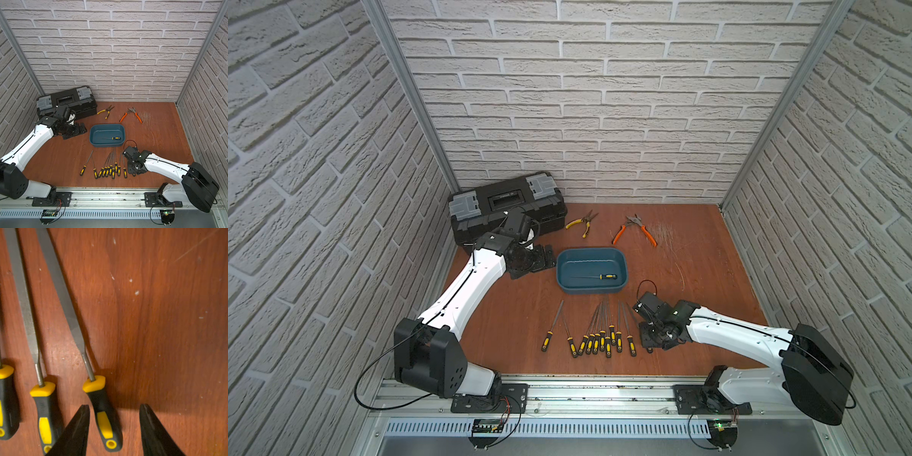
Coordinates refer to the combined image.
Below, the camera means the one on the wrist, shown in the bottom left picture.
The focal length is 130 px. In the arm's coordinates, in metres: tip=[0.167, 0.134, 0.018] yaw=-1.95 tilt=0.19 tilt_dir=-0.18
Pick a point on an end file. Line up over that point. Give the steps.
End file: at (76, 332)
Spot straight below the gripper: (118, 401)
Error right in the picture ~ -0.029 m
Error up in the picture ~ 0.055 m
Picture right, in the arm's axes = (cos(yaw), sin(yaw)) = (cos(-1.95), sin(-1.95)) = (-0.370, -0.929)
Picture up, in the arm's axes = (-sin(yaw), cos(yaw)) = (0.929, -0.370)
Move = error right * picture right + error up * picture up = -0.029 * (-0.370, -0.929) + 0.055 * (0.929, -0.370) = (0.062, 0.007) m
Target = tip + move = (0.167, 0.134) + (0.062, 0.007) = (0.229, 0.141) m
Distance to move = sqrt(0.062**2 + 0.007**2) = 0.062 m
Already lined up (within 0.02 m)? 0.062 >= 0.02, so no
